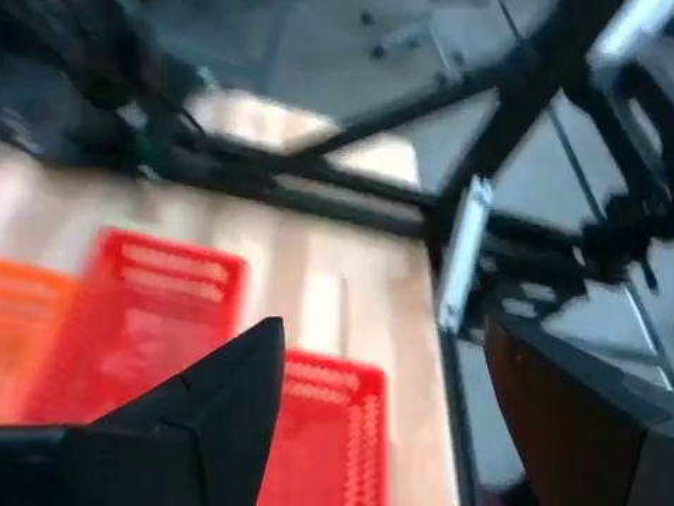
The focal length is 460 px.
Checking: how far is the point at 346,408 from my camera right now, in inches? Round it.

15

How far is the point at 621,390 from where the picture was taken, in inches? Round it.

3

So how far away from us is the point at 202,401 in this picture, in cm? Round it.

6

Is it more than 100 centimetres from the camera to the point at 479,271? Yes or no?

No

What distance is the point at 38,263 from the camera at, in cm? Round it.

38

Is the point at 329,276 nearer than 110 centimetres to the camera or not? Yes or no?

Yes

